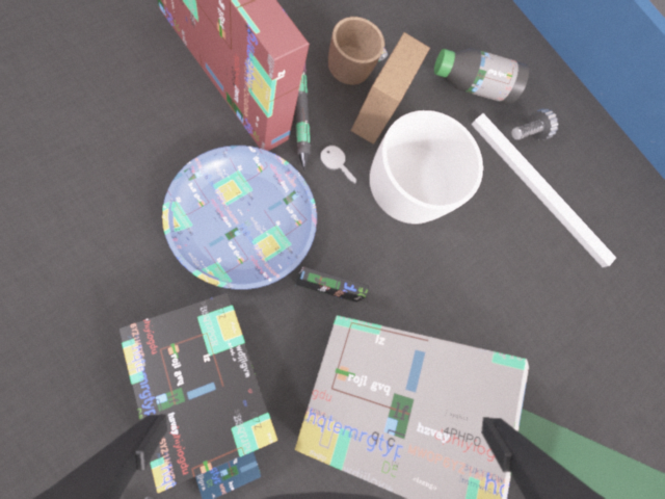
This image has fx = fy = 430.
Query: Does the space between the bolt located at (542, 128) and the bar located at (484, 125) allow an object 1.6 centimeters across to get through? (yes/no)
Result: no
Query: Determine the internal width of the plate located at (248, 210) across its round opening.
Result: approximately 14.5 centimeters
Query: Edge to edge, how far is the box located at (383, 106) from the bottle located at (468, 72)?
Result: approximately 4.9 centimeters
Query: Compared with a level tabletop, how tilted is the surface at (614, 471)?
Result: approximately 61°
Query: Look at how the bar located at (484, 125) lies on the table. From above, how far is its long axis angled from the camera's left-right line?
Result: approximately 48°
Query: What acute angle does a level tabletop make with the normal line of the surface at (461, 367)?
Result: approximately 52°
